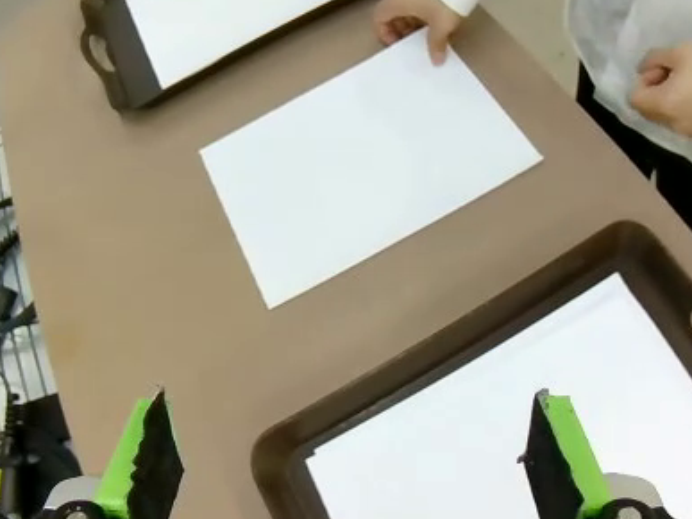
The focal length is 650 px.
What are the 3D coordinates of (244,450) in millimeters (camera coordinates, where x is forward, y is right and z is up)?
(541, -88, -166)

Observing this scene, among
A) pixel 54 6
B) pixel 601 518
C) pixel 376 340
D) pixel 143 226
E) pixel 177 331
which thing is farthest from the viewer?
pixel 54 6

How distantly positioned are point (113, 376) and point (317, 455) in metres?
0.221

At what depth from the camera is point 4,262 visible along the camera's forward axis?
0.856m

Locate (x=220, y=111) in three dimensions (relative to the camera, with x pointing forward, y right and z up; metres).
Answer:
(0.700, -0.140, 0.164)

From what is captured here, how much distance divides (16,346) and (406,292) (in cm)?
56.3

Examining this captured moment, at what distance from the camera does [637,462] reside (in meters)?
0.457

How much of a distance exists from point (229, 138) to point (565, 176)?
1.155ft

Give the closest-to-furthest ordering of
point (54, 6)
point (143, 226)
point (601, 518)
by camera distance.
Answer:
point (601, 518) < point (143, 226) < point (54, 6)

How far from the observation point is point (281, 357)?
568mm

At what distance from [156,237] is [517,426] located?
40.1 cm

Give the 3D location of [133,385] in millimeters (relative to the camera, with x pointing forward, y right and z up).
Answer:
(588, -203, -122)

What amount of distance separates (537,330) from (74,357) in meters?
0.447

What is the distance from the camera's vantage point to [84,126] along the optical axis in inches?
29.22

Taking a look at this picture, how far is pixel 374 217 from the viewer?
0.604m

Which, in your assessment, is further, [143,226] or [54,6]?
[54,6]

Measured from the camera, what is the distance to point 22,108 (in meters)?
0.788

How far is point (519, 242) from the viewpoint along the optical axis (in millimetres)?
563

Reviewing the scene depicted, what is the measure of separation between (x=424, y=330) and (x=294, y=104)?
11.42 inches

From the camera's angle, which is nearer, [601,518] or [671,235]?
[601,518]

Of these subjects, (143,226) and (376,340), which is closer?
(376,340)

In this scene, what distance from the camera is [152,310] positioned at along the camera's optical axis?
0.617 m

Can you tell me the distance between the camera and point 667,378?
0.476m
